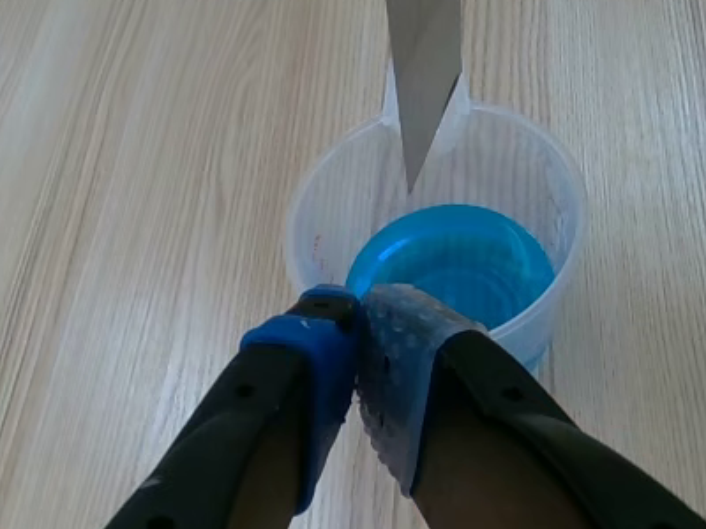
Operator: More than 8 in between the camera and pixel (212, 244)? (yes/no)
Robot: Yes
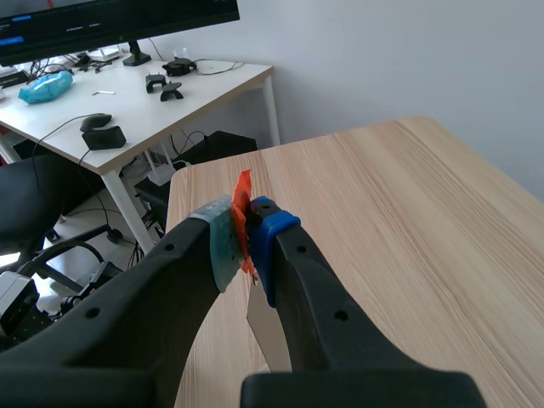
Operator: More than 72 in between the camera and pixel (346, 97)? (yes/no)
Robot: No
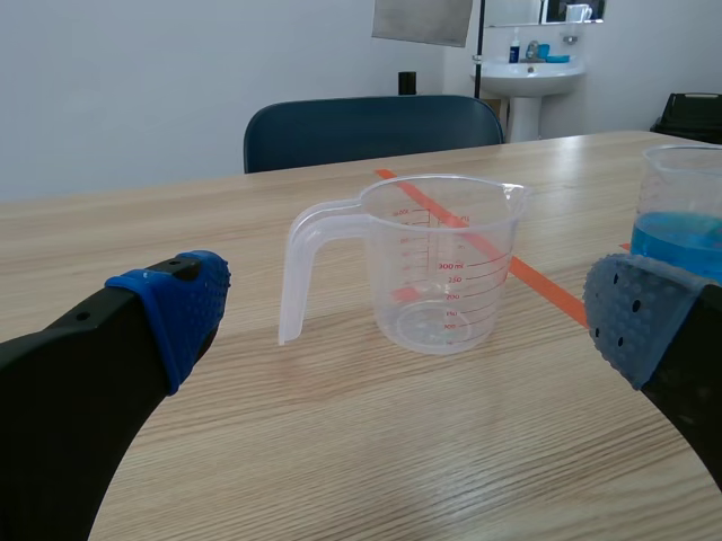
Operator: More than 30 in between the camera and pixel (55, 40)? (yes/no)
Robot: Yes
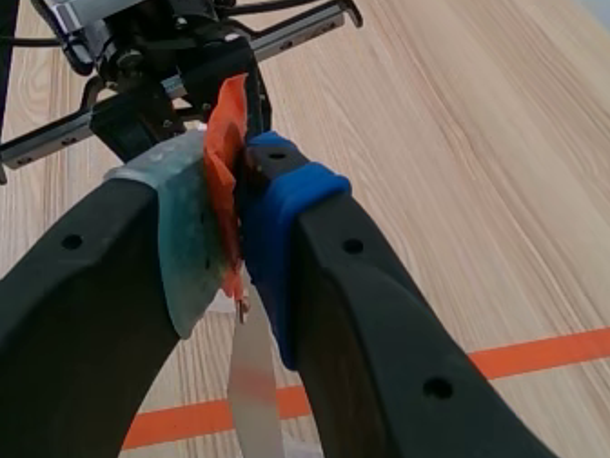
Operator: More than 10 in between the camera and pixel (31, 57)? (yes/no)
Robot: Yes
